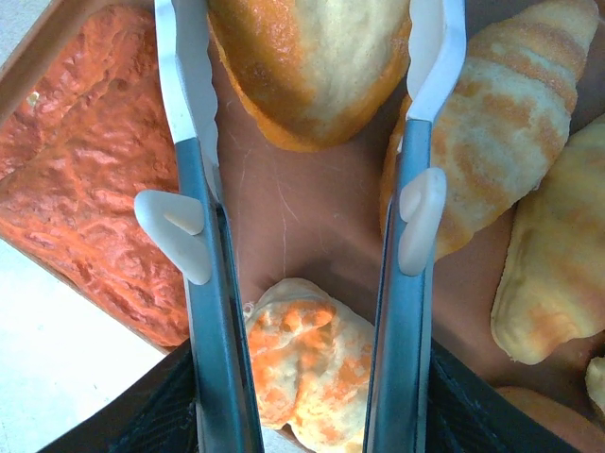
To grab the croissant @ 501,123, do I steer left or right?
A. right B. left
A
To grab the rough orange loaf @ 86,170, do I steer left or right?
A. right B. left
B
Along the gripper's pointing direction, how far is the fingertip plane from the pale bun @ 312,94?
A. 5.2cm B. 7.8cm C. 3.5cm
B
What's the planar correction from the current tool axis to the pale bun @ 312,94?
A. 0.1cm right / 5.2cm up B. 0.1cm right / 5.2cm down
A
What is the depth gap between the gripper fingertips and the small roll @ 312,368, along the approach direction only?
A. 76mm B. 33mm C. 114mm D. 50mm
B
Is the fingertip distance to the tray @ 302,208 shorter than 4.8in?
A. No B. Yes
B
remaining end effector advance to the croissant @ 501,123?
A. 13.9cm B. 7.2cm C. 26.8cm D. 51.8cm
B
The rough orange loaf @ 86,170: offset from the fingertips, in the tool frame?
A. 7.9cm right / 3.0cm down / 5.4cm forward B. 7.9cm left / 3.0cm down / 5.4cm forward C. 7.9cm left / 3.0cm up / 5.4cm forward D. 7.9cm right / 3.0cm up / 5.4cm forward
C
